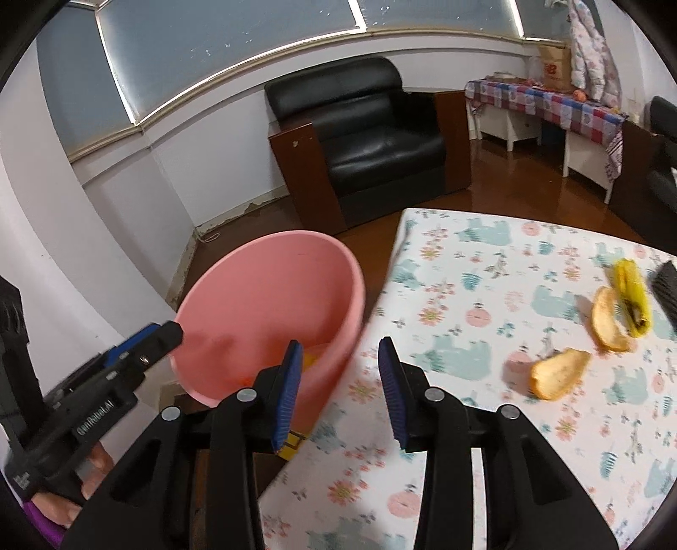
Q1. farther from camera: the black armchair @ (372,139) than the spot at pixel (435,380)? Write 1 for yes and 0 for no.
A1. 1

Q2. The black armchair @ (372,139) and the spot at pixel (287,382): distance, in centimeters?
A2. Around 125.5 centimeters.

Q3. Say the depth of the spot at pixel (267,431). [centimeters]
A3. I'd say 6.5 centimeters.

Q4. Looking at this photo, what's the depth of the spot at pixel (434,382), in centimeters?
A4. I'd estimate 18.5 centimeters.

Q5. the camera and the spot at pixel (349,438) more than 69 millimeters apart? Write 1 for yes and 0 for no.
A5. 1

